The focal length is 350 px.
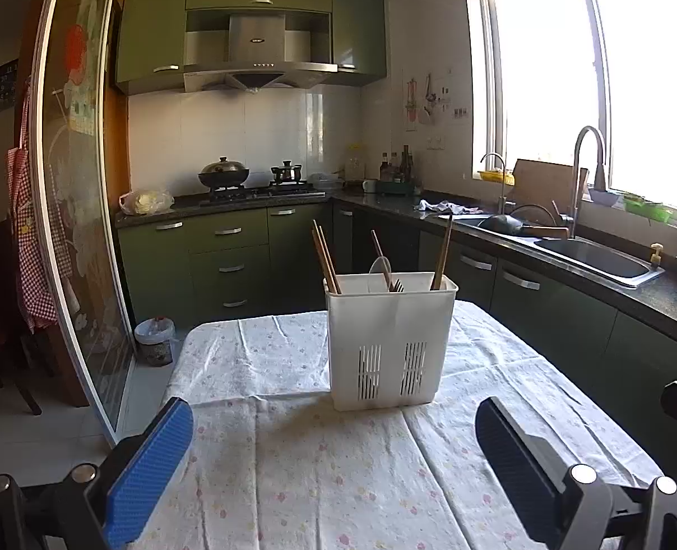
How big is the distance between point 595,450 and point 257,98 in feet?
8.491

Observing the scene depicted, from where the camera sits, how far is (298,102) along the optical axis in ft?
7.687

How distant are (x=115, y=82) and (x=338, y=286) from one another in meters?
2.229

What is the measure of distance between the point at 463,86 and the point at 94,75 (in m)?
1.930

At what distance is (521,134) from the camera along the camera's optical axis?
148.4 cm

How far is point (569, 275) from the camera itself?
698 millimetres

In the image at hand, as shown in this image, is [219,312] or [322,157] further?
[322,157]

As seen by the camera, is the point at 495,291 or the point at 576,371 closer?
the point at 576,371

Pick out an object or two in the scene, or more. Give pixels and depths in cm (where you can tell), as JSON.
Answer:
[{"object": "pale tiled floor", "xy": [12, 438]}, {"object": "steel extractor hood", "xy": [258, 59], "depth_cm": 184.0}]

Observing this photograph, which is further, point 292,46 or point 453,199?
point 292,46

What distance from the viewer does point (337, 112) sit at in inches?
97.66

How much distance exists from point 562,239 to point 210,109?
224.5 cm

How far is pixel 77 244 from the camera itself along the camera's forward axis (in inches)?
43.15

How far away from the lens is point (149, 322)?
1777mm

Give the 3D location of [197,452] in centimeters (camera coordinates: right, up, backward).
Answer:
(-15.9, -19.6, -32.6)

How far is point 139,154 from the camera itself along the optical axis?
1993 mm

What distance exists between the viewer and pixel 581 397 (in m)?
0.391

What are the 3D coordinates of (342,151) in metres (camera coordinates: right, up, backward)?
(0.030, 0.974, -2.592)
